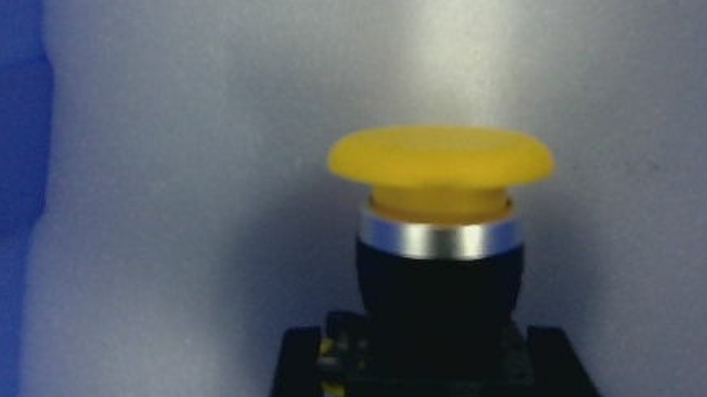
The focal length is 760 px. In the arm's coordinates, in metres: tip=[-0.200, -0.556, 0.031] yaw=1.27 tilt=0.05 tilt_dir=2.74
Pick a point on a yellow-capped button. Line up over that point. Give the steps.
Yellow-capped button: at (438, 197)
Going straight down, the gripper lands at: (423, 374)
Gap right in the image ≈ 0.002 m
Gap up in the image ≈ 0.042 m
Image right, in the arm's axes = (cos(yaw), sin(yaw)) = (cos(1.27), sin(1.27)) = (0.296, 0.955)
Image up, in the arm's axes = (-sin(yaw), cos(yaw)) = (-0.955, 0.296)
Move = gap right * image right + gap up * image up = 0.002 * (0.296, 0.955) + 0.042 * (-0.955, 0.296) = (-0.040, 0.014) m
New position = tip + move = (-0.200, -0.556) + (-0.040, 0.014) = (-0.240, -0.542) m
Distance to move = sqrt((-0.040)^2 + 0.014^2) = 0.042 m
Lined up already (within 0.02 m)? 0.042 >= 0.02, so no
